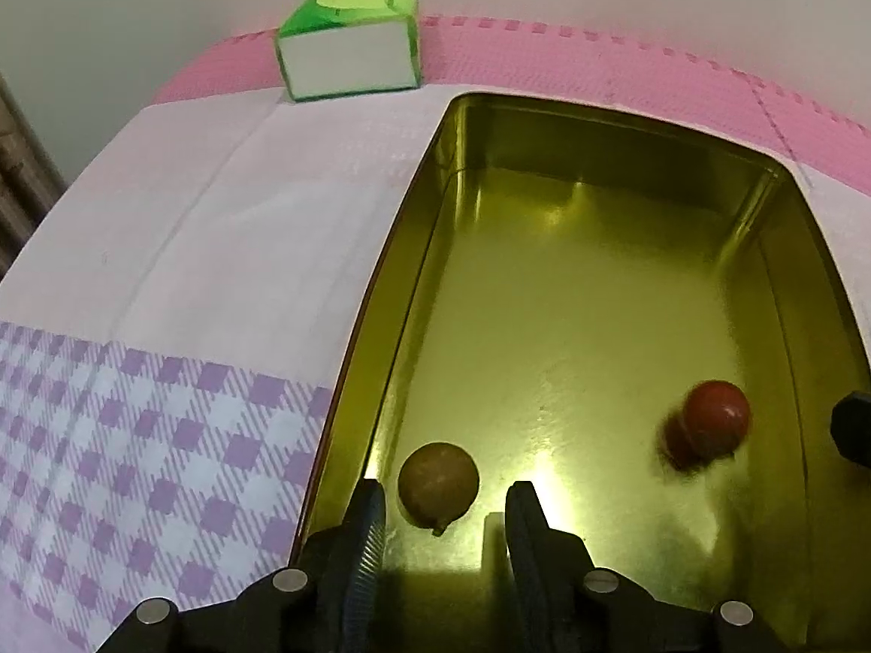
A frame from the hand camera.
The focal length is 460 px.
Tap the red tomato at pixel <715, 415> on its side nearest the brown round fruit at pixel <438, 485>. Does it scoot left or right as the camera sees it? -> right
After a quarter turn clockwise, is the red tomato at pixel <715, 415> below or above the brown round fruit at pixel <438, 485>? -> below
